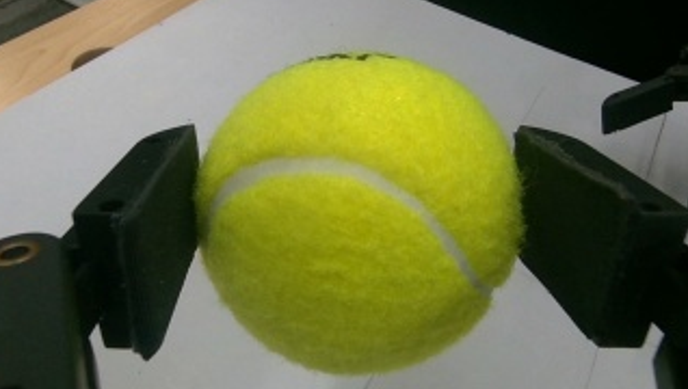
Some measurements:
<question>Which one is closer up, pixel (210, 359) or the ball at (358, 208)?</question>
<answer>the ball at (358, 208)</answer>
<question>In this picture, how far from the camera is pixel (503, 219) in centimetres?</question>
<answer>7.6 cm</answer>
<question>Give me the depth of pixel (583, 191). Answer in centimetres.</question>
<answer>8.2 cm</answer>
